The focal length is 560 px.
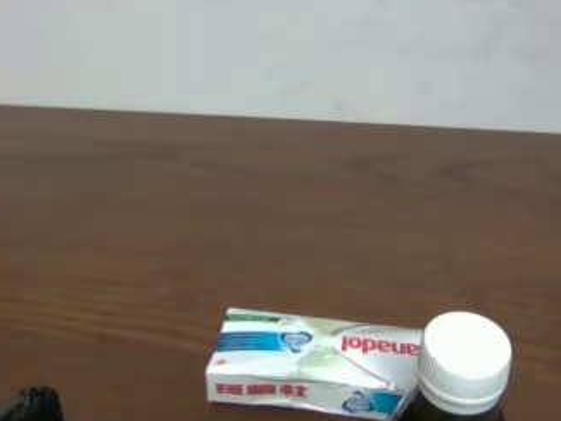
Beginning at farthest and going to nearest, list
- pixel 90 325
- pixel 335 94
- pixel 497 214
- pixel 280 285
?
pixel 335 94
pixel 497 214
pixel 280 285
pixel 90 325

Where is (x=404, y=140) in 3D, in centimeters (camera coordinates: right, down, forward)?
(13.0, -7.3, 57.8)

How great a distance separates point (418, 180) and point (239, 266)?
19.7 cm

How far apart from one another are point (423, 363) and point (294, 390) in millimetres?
113

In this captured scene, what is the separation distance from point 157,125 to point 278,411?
41.3cm

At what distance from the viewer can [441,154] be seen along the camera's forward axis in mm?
548

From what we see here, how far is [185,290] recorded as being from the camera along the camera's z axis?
1.258 feet

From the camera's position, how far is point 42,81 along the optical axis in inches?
26.39

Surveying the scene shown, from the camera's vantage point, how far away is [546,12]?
1.723ft

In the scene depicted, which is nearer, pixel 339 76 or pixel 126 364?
pixel 126 364

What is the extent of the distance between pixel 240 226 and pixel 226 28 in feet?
0.83

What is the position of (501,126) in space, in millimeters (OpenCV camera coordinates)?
(239, -91, 591)

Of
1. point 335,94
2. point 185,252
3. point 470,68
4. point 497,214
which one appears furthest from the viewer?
point 335,94

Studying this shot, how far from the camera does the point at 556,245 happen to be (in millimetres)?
411

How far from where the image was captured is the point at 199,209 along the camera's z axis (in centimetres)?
47.2

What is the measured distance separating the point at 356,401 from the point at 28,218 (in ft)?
1.05

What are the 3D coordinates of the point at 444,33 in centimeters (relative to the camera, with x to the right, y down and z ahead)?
(16.5, -17.8, 55.3)

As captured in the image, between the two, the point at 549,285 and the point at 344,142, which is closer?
the point at 549,285

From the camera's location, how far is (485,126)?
1.949 ft

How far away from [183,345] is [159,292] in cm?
5.6

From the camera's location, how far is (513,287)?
0.37m

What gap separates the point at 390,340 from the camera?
29.1cm

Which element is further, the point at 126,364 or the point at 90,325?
the point at 90,325
